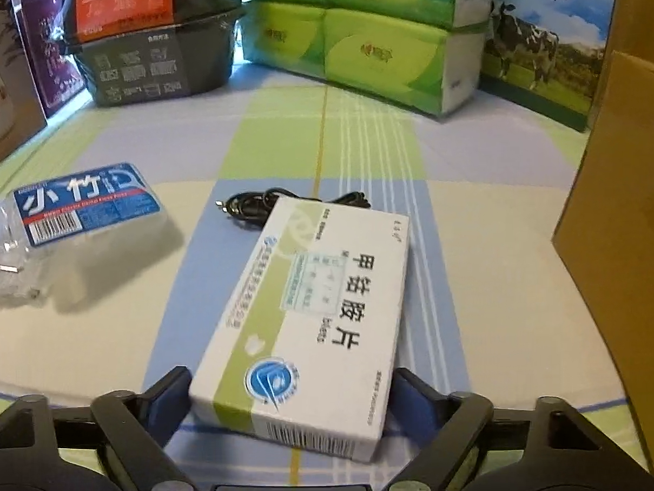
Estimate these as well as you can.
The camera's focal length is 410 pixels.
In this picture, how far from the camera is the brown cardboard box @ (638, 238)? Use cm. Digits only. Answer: 13.6
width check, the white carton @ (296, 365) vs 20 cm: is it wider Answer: No
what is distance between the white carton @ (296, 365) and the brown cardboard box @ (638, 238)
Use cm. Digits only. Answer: 16.6
